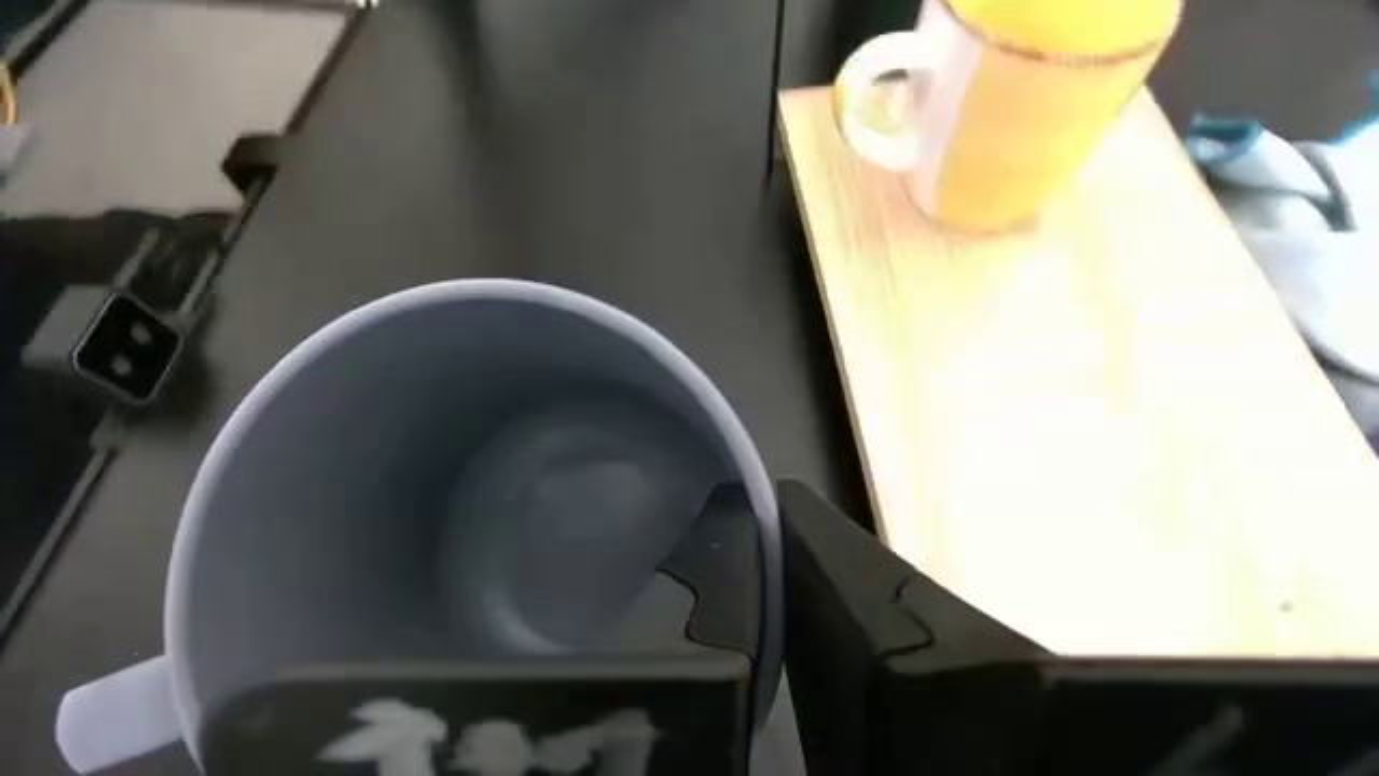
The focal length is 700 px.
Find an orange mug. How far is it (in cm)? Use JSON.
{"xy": [1013, 100], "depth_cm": 24.8}
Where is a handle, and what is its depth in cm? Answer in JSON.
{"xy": [117, 714], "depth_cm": 10.7}
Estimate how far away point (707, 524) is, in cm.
8.8
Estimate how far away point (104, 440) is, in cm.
33.9
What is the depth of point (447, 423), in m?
0.149
